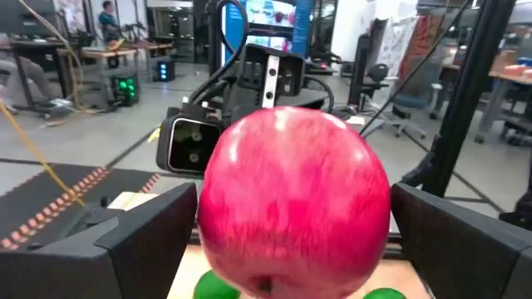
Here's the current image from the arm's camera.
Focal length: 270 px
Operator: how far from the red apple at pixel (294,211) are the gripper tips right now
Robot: 2.7 cm.
